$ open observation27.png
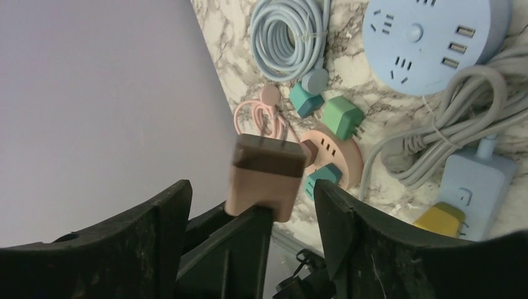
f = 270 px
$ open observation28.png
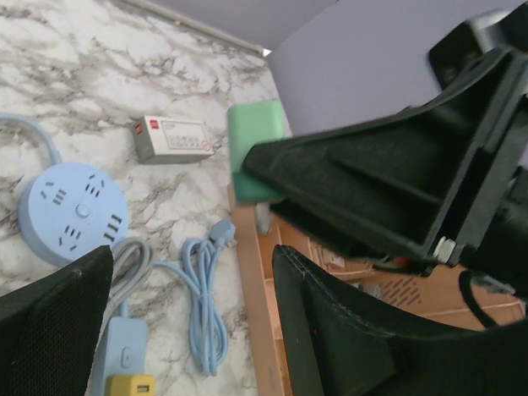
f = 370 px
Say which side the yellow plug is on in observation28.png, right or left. left
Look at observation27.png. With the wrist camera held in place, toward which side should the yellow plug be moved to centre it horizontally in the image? left
